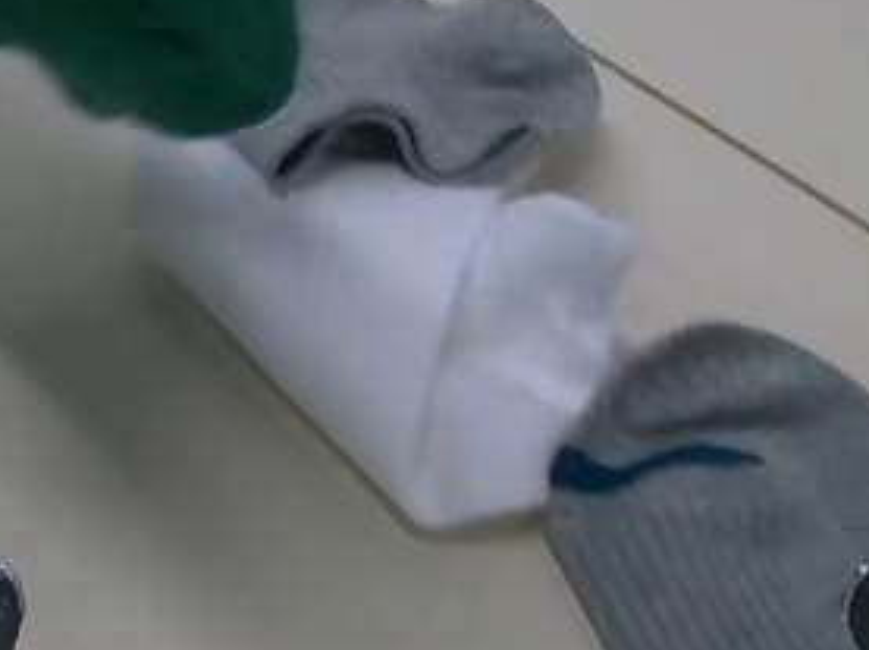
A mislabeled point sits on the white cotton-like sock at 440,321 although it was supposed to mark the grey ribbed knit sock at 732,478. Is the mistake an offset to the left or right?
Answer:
left
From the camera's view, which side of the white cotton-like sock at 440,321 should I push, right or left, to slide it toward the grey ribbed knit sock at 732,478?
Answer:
left
